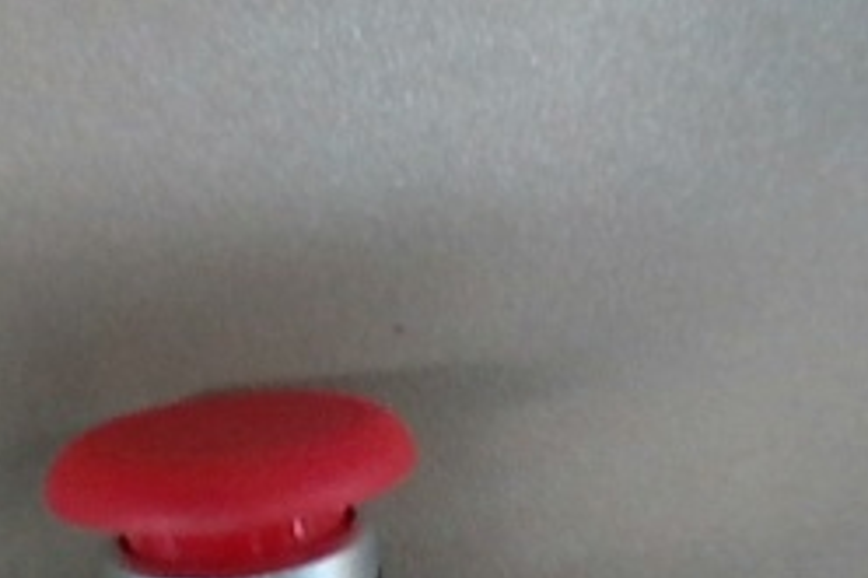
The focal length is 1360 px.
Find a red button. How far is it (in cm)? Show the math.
Position in the image: (218, 485)
Edges: (47, 483), (397, 483)
Size in the image = 397 - 47 = 350 px
True size ≈ 3.8 cm
Depth = focal length * true size / size in the image = 1360 * 3.8 / 350 = 14.8 cm
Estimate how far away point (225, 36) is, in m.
0.16
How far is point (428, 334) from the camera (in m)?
0.17
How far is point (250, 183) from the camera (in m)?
0.16
